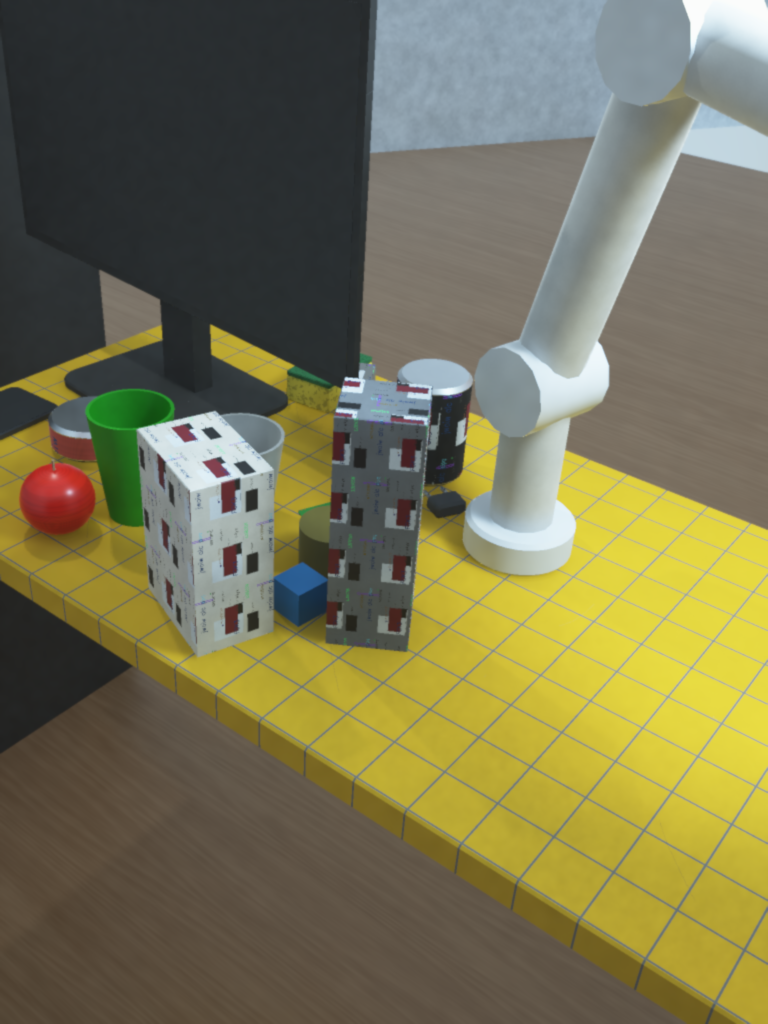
The range from the camera to the box at (376,511) is 32 in.
The 3D distance between the plug at (445,503) and the surface at (80,908) comes to 36 in.
The cube at (300,594) has a depth from the camera of 35 in.
In terms of distance to the camera, between the surface at (571,619) and the surface at (568,476) the larger belongs to the surface at (568,476).
The vector from the box at (376,511) to the cube at (300,594) has a length of 5 in.
Of the plug at (445,503) and the surface at (459,192), the camera is farther from the surface at (459,192).
